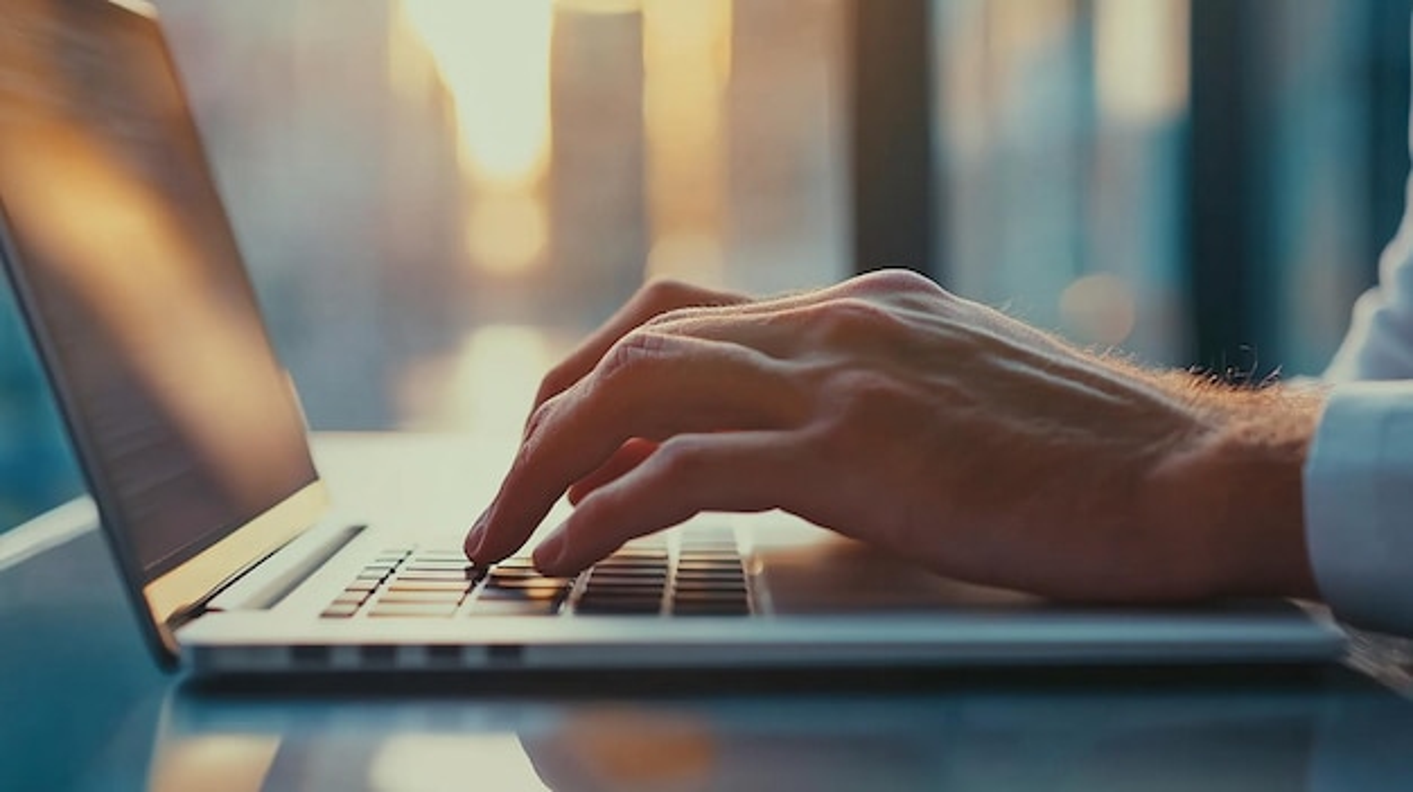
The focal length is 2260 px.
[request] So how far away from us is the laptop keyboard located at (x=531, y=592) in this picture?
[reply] around 55.6cm
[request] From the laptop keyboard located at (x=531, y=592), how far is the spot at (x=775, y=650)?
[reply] around 7.8cm
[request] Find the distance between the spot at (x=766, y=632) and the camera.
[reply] around 50.9cm
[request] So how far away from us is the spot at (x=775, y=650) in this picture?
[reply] around 50.5cm
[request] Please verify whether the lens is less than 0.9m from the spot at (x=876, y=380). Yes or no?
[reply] yes
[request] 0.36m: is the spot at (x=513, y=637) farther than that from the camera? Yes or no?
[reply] yes
